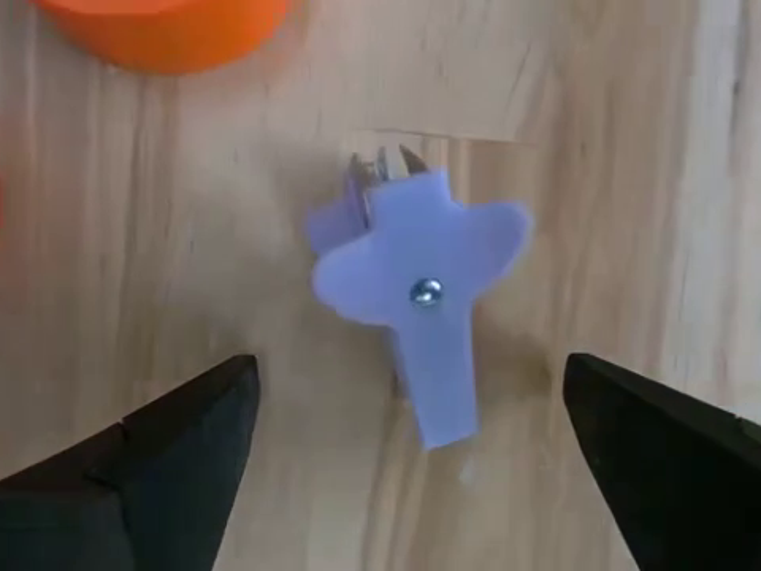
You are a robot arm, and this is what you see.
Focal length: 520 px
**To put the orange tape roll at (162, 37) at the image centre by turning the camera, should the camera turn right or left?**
left

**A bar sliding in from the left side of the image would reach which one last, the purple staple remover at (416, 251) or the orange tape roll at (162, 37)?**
the purple staple remover

